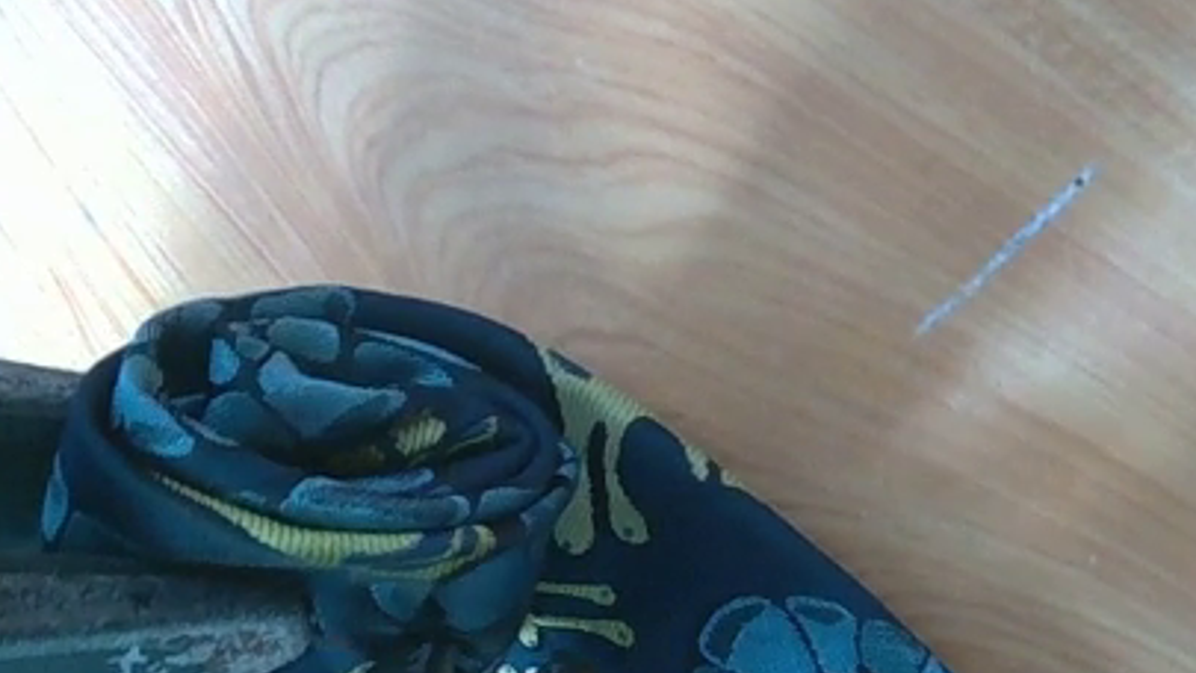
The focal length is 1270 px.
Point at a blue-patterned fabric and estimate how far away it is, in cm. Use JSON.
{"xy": [346, 441], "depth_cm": 12.4}
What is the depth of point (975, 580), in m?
0.133
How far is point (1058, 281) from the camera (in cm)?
11.8
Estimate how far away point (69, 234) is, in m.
0.233
